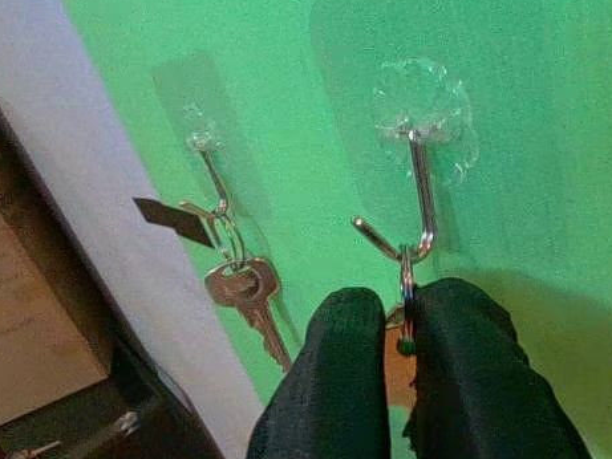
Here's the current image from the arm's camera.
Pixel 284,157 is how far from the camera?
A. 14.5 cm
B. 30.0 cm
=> A
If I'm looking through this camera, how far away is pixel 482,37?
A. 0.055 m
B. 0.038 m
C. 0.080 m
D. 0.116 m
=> C
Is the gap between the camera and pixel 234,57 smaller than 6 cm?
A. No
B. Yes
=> A
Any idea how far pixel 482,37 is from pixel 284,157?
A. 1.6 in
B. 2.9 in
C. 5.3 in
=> B
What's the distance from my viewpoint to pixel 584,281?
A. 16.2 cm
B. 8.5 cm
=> B
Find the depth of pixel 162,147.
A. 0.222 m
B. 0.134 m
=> A
